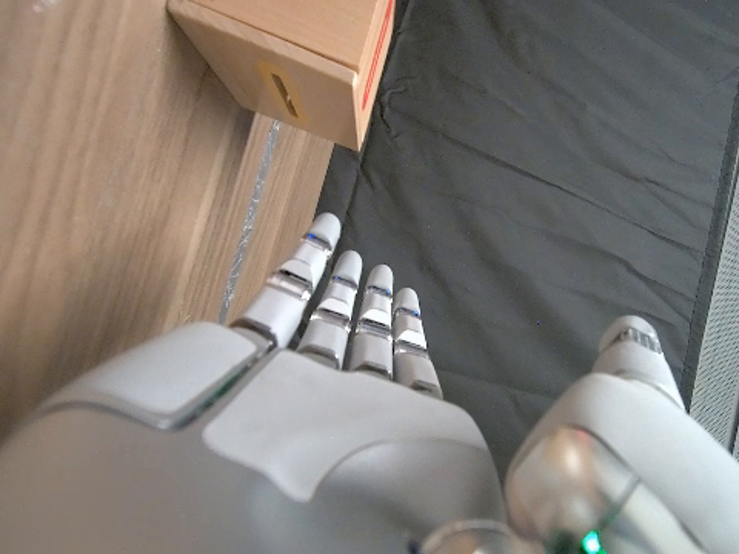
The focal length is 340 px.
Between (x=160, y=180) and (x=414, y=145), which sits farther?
(x=414, y=145)

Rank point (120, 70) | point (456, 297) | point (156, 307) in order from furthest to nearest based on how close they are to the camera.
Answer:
point (456, 297) → point (156, 307) → point (120, 70)

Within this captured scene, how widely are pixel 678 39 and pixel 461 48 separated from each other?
0.523 m

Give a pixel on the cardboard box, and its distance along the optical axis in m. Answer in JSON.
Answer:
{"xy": [300, 62], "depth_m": 0.174}

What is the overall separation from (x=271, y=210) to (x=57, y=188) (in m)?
0.234

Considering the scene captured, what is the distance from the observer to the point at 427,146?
2.075ft

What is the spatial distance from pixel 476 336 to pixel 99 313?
55.8 cm

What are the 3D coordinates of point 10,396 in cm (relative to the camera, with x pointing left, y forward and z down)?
(13.8, 15.2, 4.3)

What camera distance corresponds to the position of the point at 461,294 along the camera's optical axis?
0.625 metres

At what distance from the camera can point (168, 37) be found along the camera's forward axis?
18.0 cm

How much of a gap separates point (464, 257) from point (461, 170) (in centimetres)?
15.4

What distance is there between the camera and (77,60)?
14.2 cm

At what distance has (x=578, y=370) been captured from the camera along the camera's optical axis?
2.087 feet

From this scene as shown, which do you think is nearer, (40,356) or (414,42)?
(40,356)

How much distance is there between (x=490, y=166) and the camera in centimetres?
64.1

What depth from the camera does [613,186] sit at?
2.181ft

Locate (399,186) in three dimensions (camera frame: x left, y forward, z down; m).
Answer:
(-0.059, 0.624, -0.150)

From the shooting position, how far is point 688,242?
2.213 feet
